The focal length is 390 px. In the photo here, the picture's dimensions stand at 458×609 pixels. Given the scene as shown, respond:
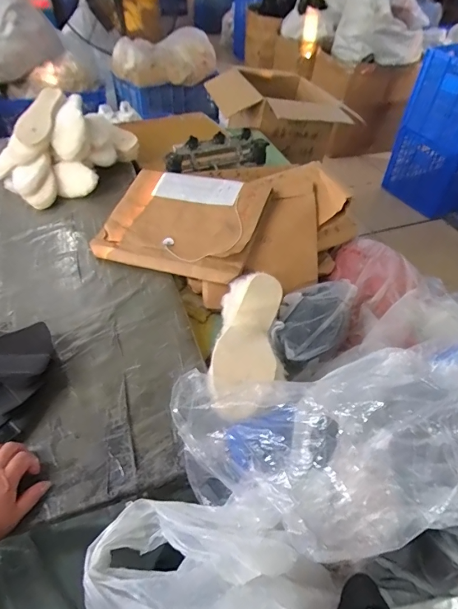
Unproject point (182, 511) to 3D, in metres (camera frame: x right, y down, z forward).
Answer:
(-0.054, 0.240, 0.445)

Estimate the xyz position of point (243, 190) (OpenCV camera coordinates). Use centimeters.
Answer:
(3.4, -26.4, 89.2)

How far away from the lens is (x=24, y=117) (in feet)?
3.302

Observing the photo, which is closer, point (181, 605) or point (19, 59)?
point (181, 605)

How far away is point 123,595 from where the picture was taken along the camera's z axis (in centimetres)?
38.6

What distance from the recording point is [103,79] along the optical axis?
7.433ft

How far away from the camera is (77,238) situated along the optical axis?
912 mm

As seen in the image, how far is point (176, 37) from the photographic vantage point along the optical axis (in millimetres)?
2230

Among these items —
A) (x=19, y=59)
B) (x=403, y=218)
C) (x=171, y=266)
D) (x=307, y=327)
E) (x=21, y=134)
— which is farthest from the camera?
(x=403, y=218)

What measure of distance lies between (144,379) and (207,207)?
423mm

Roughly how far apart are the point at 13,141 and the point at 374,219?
1963 mm

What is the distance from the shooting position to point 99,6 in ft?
6.977

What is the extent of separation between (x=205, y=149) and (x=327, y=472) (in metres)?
0.882

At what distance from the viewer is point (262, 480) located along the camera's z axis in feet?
1.455

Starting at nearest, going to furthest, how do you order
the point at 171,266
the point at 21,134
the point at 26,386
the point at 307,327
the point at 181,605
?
the point at 181,605, the point at 26,386, the point at 307,327, the point at 171,266, the point at 21,134

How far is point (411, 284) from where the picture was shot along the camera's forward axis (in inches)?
31.54

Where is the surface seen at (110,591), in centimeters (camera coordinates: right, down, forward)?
(-12.0, 29.1, 38.8)

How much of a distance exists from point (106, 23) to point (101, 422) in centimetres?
258.1

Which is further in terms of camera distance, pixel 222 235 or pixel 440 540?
pixel 222 235

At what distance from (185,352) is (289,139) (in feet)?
3.844

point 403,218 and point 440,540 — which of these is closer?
point 440,540

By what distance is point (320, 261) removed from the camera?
2.882 ft

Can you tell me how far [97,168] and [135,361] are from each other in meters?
0.622
